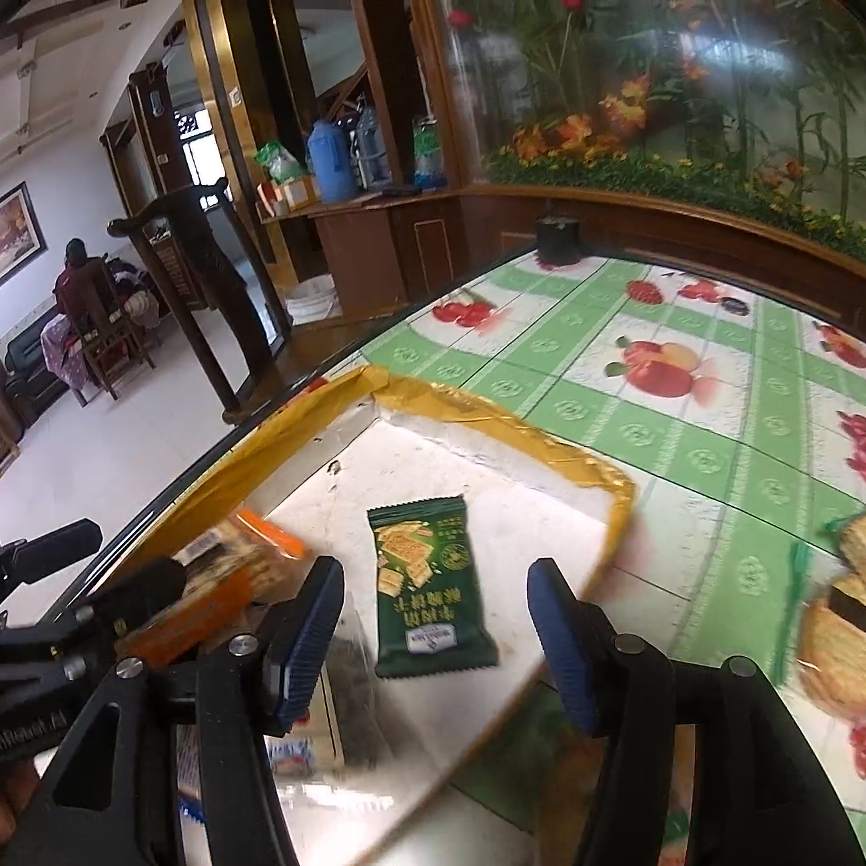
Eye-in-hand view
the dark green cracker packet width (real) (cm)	4.6
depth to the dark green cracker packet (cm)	16.5
